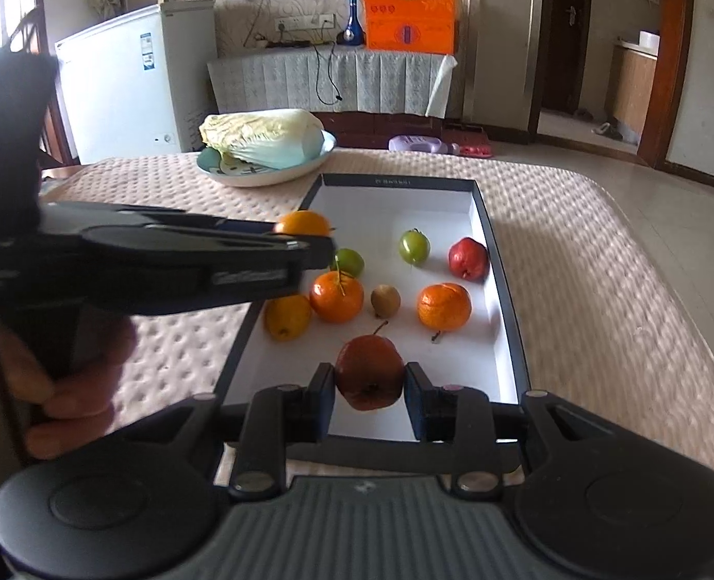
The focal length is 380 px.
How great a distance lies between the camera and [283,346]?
0.887ft

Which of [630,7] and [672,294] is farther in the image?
[630,7]

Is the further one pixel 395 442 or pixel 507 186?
pixel 507 186

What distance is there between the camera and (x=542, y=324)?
0.922 feet

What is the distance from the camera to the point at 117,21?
1.237 meters

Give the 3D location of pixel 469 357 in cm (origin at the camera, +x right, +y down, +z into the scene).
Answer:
(7.9, 4.8, 26.0)

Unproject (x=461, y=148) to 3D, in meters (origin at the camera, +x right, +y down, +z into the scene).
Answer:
(0.502, -0.683, 1.715)

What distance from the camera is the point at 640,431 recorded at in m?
0.193

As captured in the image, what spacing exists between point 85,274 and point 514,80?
221.8 cm

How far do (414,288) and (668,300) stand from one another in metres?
0.264

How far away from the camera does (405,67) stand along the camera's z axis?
1483 millimetres

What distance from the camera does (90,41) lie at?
1298 mm

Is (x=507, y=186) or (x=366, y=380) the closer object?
(x=366, y=380)

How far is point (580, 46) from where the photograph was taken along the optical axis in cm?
232.8

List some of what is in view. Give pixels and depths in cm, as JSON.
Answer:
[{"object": "yellow fruit", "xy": [287, 317], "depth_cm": 26.0}, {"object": "white freezer", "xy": [124, 75], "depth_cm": 143.9}, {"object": "blue plate", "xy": [258, 175], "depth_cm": 44.3}, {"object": "napa cabbage", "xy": [263, 137], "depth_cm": 46.4}, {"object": "small brown fruit", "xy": [385, 300], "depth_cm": 28.1}, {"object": "quilted beige cover", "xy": [593, 250], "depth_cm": 35.5}]

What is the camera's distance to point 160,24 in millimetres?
1271

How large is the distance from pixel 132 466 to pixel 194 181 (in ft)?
1.745

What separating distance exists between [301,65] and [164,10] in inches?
29.46
